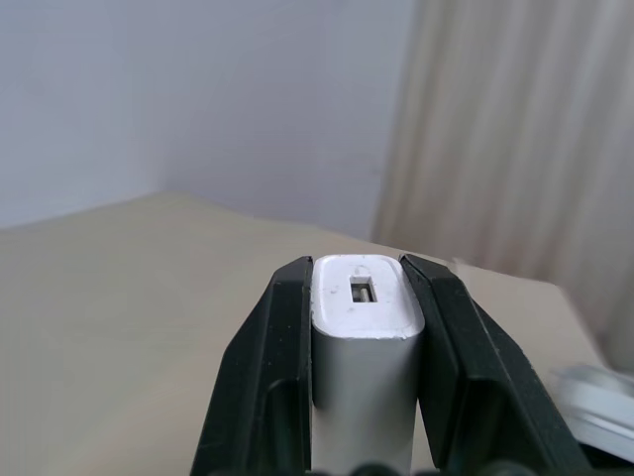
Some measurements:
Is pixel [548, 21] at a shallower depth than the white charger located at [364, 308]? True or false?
False
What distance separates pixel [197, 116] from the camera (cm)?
85.7 cm
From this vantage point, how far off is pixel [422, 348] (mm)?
73 mm
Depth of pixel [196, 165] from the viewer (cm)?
88.2 cm
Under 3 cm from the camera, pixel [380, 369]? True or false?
False
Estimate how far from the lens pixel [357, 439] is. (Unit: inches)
3.1 in
